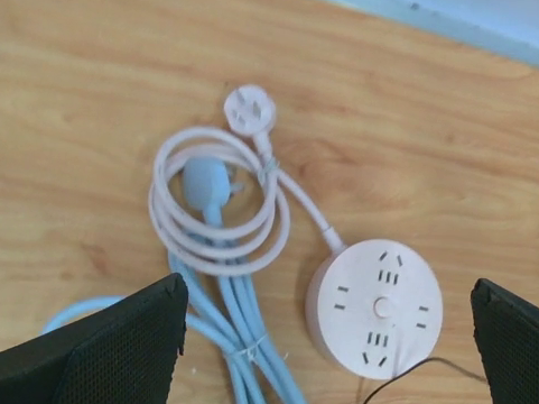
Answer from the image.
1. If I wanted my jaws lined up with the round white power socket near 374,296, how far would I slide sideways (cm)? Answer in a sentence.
Compared with the fingertips, the round white power socket near 374,296 sits off to the side by 3 cm to the right.
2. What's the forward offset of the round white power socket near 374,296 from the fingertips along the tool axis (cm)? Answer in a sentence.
For the fingertips to be even with the round white power socket near 374,296, the arm must advance 11 cm.
